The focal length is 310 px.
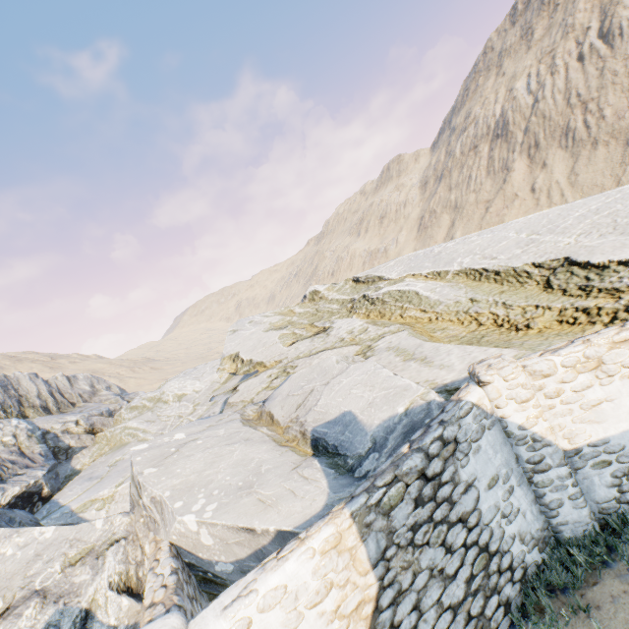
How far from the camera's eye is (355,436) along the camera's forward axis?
234 inches

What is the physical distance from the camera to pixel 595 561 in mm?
4777

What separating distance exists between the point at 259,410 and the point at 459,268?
7.96 meters

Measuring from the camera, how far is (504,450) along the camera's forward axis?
5.20m

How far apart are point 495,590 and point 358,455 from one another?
265 cm

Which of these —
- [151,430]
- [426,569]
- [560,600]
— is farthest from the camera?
[151,430]

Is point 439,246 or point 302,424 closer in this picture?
point 302,424

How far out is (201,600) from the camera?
5379 millimetres

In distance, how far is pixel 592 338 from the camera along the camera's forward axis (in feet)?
16.6

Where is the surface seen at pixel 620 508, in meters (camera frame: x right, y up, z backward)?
(5.04, -3.20, -5.18)

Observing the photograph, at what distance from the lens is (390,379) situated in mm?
6324

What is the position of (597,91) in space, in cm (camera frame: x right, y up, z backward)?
(3150, 2482, -3506)

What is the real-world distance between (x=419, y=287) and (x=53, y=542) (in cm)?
1152

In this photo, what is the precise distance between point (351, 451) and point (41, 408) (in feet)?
76.0

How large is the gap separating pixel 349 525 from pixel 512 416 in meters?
3.21

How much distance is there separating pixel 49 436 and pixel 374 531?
60.1ft

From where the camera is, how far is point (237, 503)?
540cm

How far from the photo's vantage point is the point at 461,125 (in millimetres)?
65125

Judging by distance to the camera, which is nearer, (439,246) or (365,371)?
(365,371)

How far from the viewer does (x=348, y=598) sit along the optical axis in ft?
12.4

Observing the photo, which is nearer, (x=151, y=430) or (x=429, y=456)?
(x=429, y=456)

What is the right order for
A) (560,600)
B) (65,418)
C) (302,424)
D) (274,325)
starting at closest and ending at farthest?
(560,600), (302,424), (274,325), (65,418)

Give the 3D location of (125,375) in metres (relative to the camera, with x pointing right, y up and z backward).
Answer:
(-34.93, -11.34, -58.06)
